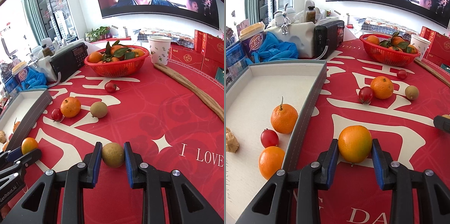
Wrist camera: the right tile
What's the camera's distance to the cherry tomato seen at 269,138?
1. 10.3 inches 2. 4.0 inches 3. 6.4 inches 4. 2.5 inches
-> 2
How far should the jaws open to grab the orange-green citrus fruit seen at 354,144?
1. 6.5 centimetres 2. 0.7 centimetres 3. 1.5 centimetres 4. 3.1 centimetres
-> 4
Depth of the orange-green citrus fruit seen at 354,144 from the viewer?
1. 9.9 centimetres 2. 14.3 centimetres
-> 1
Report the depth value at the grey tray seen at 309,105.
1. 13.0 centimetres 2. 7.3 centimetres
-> 1
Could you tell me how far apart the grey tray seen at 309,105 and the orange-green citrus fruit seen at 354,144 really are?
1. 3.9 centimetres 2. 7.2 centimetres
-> 2
